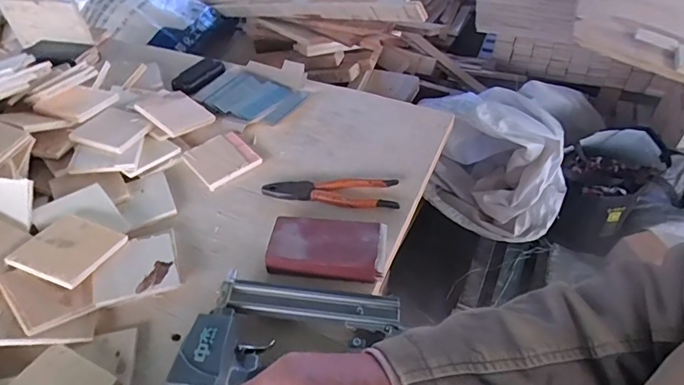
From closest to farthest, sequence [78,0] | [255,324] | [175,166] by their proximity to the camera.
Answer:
[255,324], [175,166], [78,0]

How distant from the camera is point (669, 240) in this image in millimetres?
1052

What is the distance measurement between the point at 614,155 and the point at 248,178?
105.6 centimetres

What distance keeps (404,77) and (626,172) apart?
652 mm

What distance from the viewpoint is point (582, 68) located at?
1.67 metres

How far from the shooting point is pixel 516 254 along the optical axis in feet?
3.88

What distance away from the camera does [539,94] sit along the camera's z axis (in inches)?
49.44

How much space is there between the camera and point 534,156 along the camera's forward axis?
3.402 feet

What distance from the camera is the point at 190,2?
1.56 metres

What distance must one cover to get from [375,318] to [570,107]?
1.09 meters

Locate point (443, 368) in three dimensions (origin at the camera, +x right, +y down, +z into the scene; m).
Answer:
(0.063, 0.110, 0.280)

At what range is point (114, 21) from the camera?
1359 millimetres

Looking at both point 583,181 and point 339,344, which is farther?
point 583,181

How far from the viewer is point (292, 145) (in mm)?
752

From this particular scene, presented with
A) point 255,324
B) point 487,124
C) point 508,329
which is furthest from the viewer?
point 487,124

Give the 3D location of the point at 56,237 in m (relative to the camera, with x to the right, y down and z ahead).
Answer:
(-0.355, 0.056, 0.556)

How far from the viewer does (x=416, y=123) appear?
0.77 metres

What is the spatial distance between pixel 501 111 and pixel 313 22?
0.54 metres

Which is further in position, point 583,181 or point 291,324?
point 583,181

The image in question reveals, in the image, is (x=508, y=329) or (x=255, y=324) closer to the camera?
(x=508, y=329)

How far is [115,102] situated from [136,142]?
0.12 m

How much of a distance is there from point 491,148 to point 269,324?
0.90m

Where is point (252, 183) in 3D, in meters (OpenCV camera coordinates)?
(-0.138, -0.014, 0.688)
